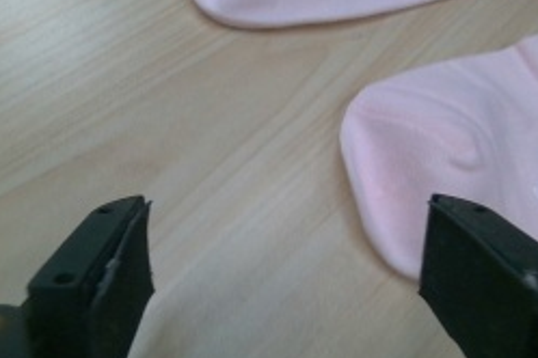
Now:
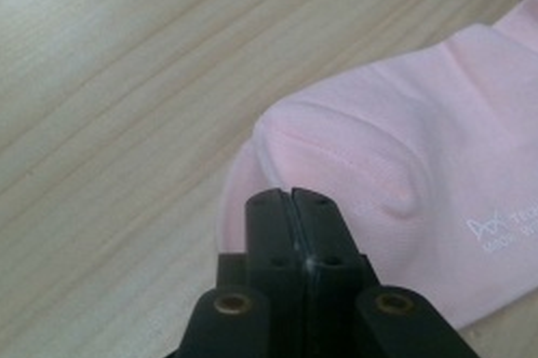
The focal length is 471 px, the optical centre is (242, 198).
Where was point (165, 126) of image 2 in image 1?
out of view
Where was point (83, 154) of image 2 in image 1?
out of view
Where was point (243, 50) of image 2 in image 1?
out of view
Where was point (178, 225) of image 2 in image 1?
out of view
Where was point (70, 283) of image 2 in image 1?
[81, 0]
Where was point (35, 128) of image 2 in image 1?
out of view
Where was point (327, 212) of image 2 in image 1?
on the gripper
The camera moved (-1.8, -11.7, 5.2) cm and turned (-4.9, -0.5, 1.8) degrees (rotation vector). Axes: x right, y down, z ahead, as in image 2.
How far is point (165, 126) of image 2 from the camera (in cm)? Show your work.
In image 1: out of view, so can't triangulate
Estimated depth ≈ 15.1 cm
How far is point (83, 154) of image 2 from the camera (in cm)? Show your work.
In image 1: out of view, so can't triangulate
Estimated depth ≈ 14.7 cm
